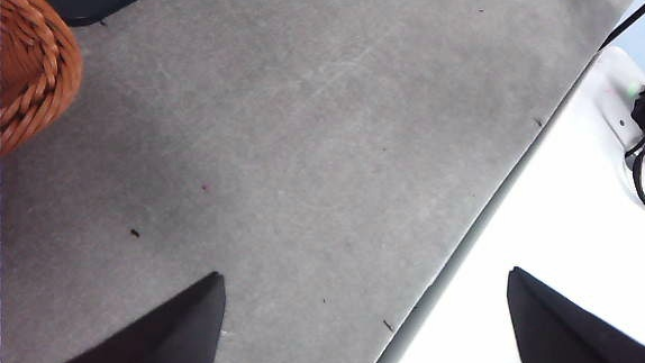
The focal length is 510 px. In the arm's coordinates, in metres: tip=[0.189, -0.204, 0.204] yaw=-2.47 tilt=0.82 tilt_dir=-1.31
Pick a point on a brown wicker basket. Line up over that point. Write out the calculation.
Brown wicker basket: pixel (41, 60)
Spot straight below the gripper: (238, 330)
Offset right in the picture ≈ -0.105 m
Offset up in the picture ≈ 0.105 m
Picture right, in the arm's axes = (cos(yaw), sin(yaw)) = (cos(-2.47), sin(-2.47)) = (-0.783, -0.622)
Picture up, in the arm's axes = (-sin(yaw), cos(yaw)) = (0.622, -0.783)
Move = offset right × picture right + offset up × picture up = -0.105 × (-0.783, -0.622) + 0.105 × (0.622, -0.783) = (0.148, -0.017) m
Goal = tip + move = (0.189, -0.204) + (0.148, -0.017) = (0.337, -0.221) m
Length of the move = √(0.148² + (-0.017)²) = 0.149 m
Already lined up (within 0.02 m)? 0.149 ≥ 0.02, so no
